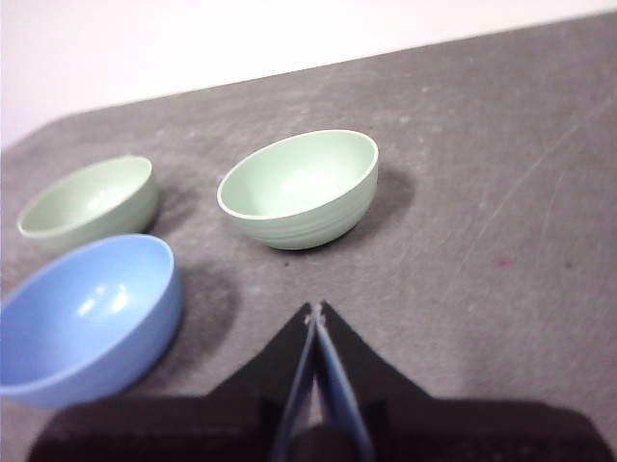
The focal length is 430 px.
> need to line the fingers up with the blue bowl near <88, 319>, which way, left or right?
left
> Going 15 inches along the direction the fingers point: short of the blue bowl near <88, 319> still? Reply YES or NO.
NO
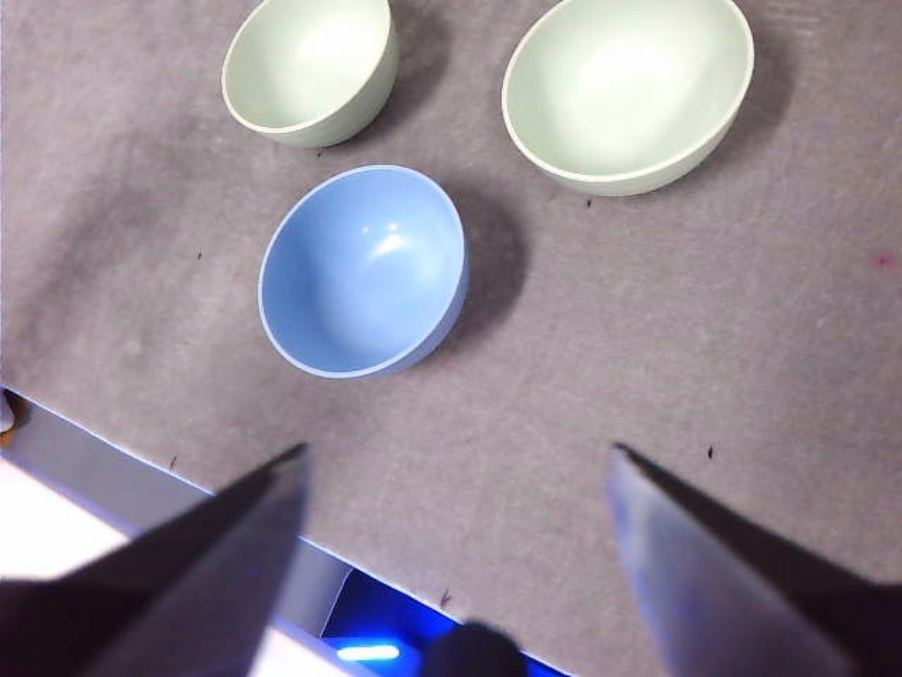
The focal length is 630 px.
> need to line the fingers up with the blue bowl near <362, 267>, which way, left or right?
left
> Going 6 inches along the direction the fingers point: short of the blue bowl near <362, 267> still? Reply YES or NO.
YES
